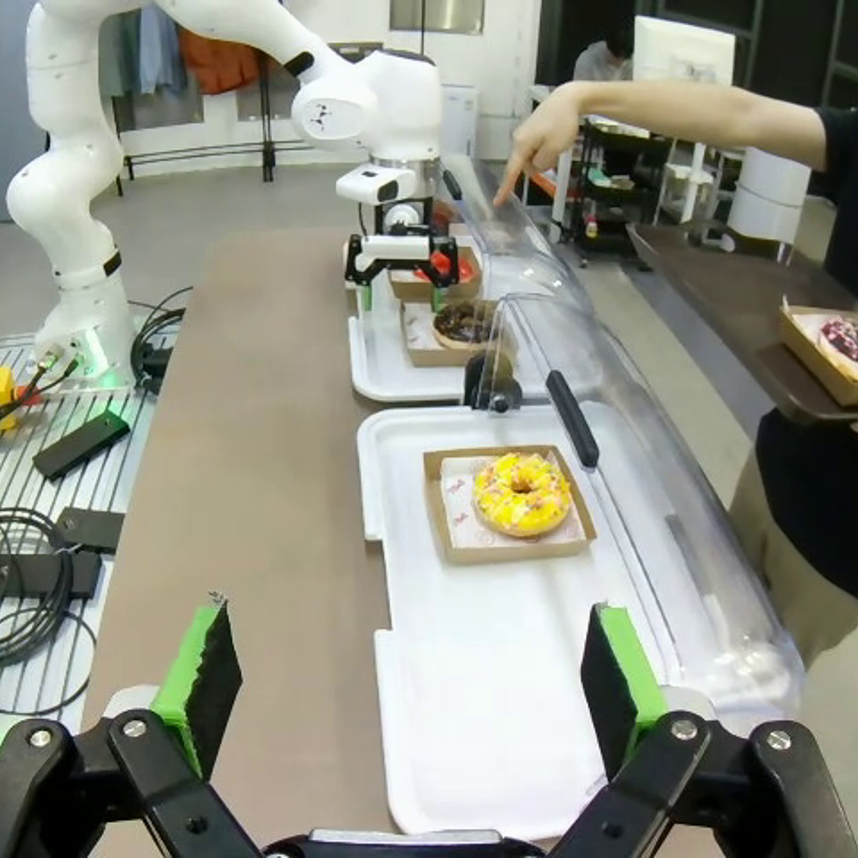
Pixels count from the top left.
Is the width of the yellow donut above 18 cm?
no
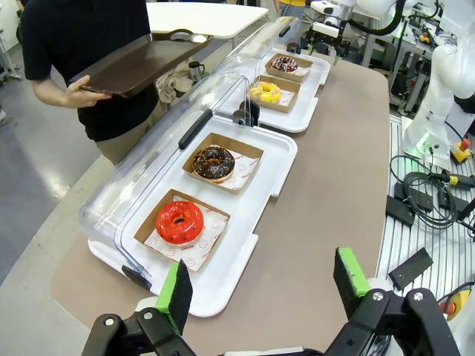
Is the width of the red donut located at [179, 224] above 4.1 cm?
yes
